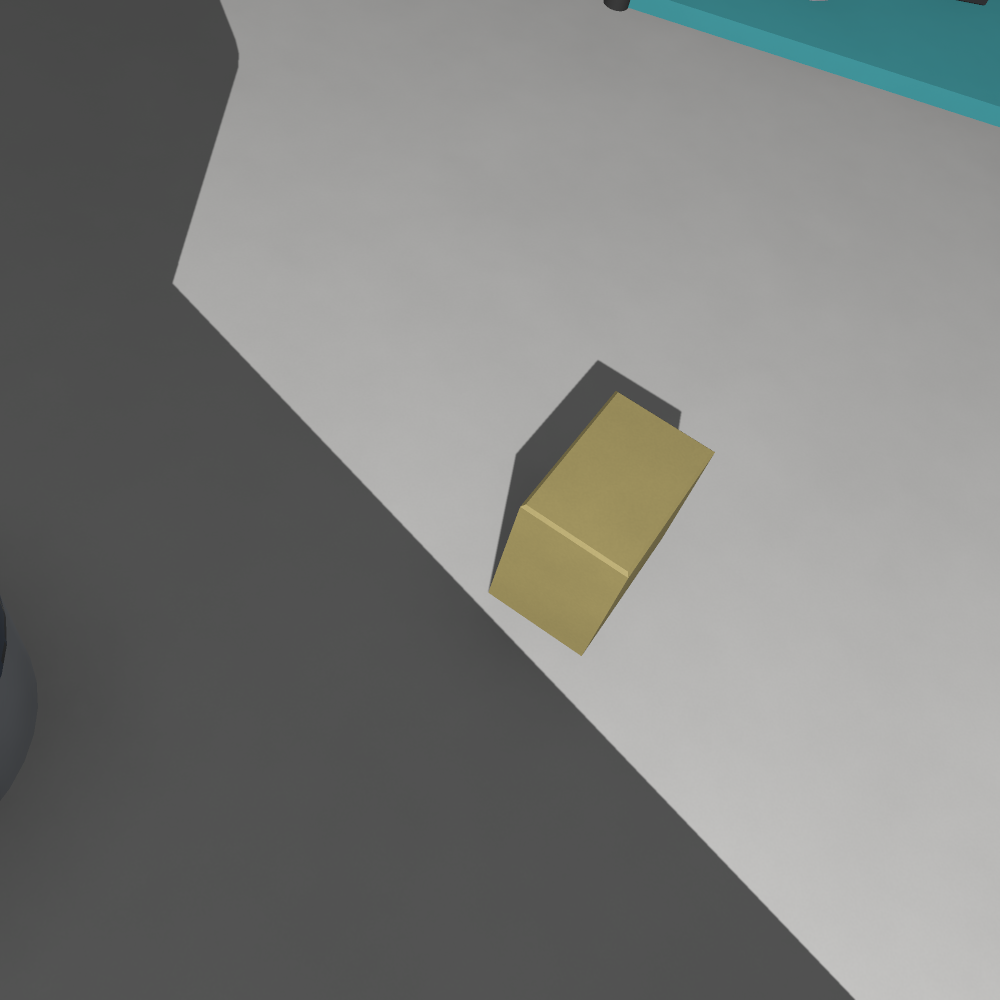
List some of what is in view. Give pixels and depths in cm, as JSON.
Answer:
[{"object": "block", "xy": [596, 520], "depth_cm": 28.1}]

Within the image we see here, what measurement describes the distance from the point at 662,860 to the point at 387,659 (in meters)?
0.099

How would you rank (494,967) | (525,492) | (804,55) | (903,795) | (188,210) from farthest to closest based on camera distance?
(804,55) > (188,210) > (525,492) > (903,795) > (494,967)

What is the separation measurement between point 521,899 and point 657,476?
12.4cm

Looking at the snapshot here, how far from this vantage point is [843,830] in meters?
0.300

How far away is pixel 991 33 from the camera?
0.574 m

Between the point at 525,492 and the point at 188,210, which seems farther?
the point at 188,210

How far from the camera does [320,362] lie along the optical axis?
0.362 metres

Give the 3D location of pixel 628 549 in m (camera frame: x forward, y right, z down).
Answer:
(0.278, 0.036, 0.014)

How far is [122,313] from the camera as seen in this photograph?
1.174 feet

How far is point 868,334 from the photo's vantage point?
42.7 cm

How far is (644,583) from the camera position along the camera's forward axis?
0.336 metres

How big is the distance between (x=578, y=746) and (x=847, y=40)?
0.433 m

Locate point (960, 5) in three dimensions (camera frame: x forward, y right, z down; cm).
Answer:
(58.6, 27.0, -29.0)

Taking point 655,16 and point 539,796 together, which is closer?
point 539,796

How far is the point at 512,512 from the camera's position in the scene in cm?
34.2

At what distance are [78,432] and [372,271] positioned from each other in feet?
0.422

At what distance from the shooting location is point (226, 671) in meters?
0.292
